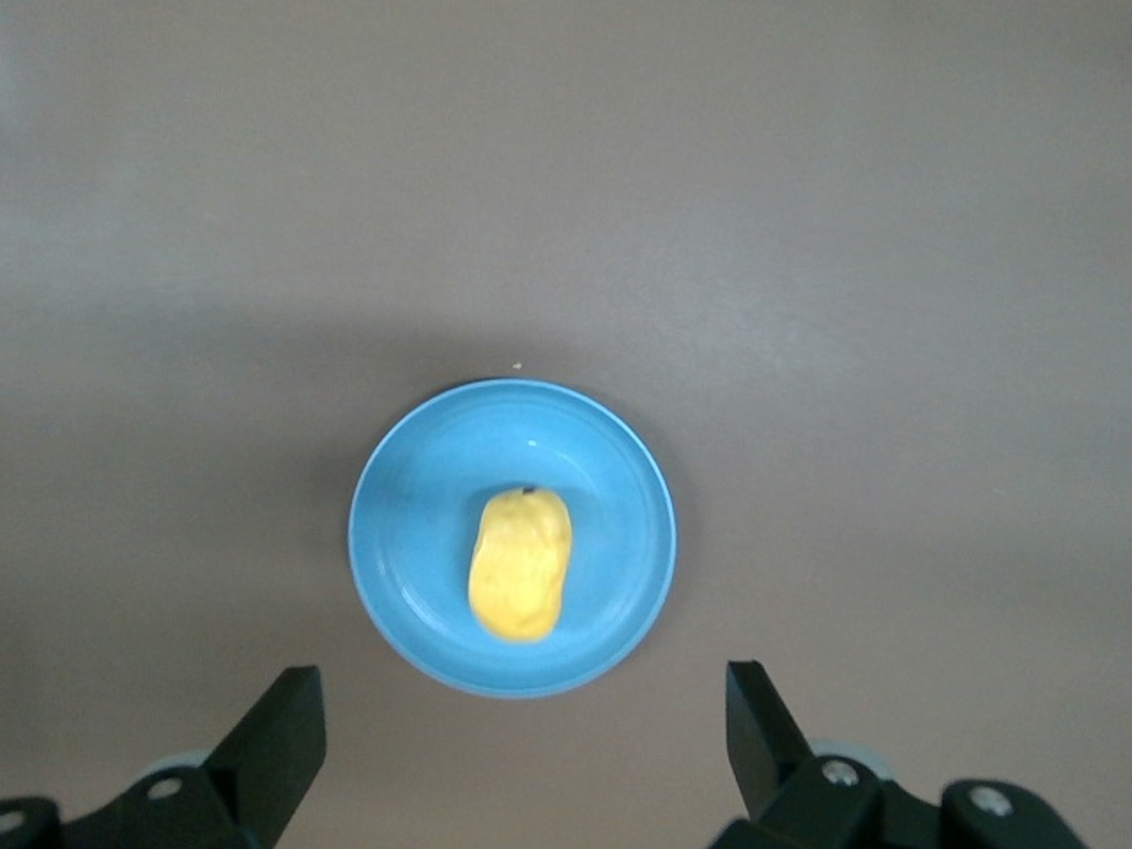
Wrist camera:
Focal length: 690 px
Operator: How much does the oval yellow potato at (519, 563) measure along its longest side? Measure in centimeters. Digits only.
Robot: 8.6
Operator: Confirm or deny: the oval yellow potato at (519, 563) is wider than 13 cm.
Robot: no
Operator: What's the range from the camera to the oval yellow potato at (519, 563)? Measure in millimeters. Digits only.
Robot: 376
